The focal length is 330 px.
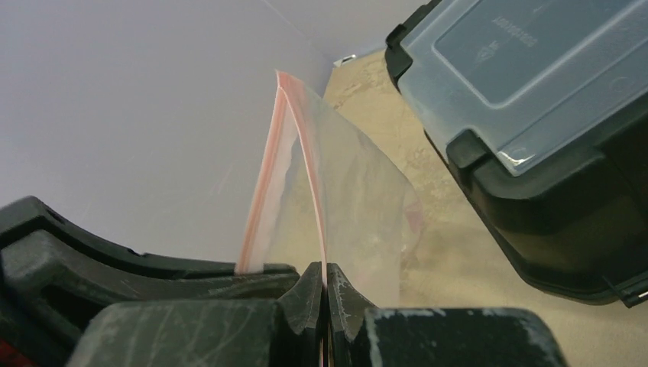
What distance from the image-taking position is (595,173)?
12.7 cm

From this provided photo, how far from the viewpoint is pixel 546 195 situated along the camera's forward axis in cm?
13.3

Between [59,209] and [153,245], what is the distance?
12.9 centimetres

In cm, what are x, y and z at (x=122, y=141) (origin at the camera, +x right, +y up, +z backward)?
(-30.2, 6.8, -47.9)

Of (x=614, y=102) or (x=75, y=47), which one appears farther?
(x=75, y=47)

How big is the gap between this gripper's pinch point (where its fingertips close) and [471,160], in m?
0.085

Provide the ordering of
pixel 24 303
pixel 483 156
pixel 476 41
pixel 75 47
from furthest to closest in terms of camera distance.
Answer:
pixel 75 47
pixel 476 41
pixel 483 156
pixel 24 303

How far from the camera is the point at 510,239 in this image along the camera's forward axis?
0.171 metres

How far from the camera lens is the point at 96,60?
45.6 centimetres

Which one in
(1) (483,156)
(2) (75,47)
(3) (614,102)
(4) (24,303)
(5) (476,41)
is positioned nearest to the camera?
(4) (24,303)

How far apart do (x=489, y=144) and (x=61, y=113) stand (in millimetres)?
516

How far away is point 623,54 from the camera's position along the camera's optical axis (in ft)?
0.425

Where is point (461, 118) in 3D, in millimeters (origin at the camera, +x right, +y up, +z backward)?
(68, 36, -171)

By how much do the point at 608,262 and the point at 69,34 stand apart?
60.9 cm

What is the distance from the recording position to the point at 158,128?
51.0 cm

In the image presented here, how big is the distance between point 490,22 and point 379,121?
1.169 ft

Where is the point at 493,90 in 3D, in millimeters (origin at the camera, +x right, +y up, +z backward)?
(82, 48, -164)

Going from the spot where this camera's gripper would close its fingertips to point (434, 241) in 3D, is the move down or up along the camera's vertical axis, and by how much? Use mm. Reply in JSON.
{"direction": "down", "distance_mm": 26}

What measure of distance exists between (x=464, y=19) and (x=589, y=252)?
14.6 centimetres

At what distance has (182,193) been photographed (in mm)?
535

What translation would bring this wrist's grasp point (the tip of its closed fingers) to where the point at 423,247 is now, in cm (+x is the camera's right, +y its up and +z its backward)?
(11.4, -3.5, -24.8)

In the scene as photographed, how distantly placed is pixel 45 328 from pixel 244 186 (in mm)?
534

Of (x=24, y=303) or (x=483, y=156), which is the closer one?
(x=24, y=303)

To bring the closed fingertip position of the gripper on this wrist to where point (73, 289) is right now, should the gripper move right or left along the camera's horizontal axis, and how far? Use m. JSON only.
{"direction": "left", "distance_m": 0.064}

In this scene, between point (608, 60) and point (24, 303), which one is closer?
point (24, 303)

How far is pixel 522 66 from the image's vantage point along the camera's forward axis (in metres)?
0.159

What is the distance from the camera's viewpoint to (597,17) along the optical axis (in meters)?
0.143
